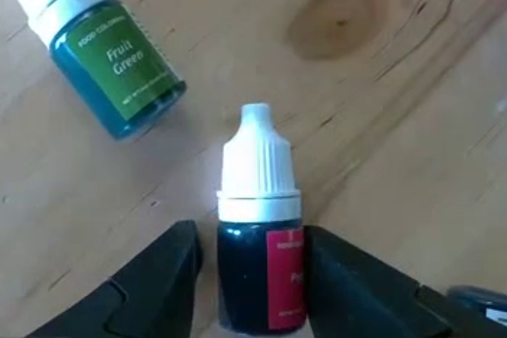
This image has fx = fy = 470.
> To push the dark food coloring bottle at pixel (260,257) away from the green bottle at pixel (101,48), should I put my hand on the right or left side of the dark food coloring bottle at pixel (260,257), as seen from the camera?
left
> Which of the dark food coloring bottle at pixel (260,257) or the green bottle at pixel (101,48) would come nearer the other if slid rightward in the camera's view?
the green bottle
